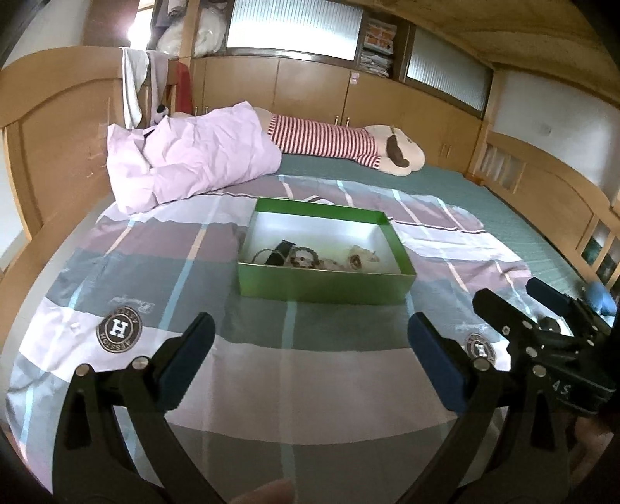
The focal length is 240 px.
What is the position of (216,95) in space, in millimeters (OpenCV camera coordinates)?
(-486, -781, 988)

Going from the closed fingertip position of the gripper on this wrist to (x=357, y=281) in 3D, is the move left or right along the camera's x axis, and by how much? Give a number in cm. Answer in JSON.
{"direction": "right", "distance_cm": 7.0}

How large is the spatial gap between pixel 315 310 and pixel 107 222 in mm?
534

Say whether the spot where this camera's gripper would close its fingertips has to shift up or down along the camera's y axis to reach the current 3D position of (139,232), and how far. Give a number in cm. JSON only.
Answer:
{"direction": "up", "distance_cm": 6.5}

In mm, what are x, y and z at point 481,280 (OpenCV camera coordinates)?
(422, 84, 472)

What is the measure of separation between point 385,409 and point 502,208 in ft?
4.43

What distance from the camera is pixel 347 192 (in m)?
0.74

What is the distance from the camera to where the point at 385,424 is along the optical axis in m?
0.22

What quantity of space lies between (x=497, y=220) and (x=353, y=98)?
0.97 meters

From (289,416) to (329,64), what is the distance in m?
1.37

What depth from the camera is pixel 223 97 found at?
1.00 metres

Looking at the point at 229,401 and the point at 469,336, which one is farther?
the point at 469,336

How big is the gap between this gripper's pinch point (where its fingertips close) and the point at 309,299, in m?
0.24

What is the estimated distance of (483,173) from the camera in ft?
4.37

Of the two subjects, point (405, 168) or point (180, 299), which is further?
point (405, 168)

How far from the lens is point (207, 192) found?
0.61 metres

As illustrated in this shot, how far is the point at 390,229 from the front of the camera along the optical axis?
0.46 metres

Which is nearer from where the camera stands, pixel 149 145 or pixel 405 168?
pixel 149 145

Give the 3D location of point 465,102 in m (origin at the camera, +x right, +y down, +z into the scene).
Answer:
(1.076, -0.998, 1.165)

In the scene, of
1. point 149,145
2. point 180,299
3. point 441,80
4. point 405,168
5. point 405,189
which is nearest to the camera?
point 180,299

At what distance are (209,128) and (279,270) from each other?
56.0 cm

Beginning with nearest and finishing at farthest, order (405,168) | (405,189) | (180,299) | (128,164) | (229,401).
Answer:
1. (229,401)
2. (180,299)
3. (128,164)
4. (405,189)
5. (405,168)

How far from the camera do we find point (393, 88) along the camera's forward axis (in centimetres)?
108.0

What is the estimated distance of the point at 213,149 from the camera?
23.05 inches

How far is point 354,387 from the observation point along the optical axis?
26.3 cm

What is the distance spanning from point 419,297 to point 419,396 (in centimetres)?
19.7

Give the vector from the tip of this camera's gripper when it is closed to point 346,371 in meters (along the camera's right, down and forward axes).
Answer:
(0.048, 0.129, 0.151)
